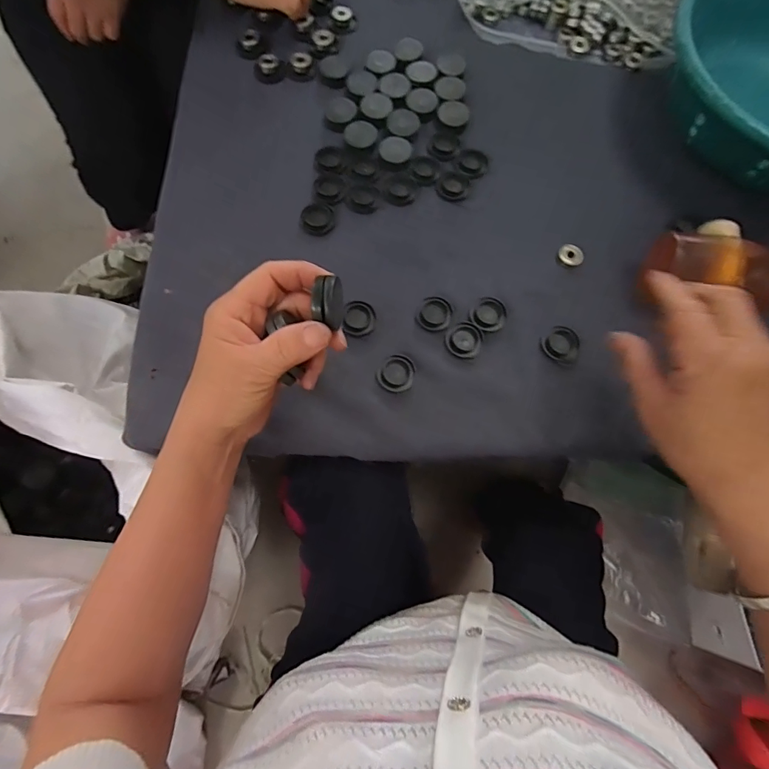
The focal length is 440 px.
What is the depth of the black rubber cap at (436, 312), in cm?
39.8
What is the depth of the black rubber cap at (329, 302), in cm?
26.1
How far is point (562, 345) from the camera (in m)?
0.39
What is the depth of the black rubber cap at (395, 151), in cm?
44.6
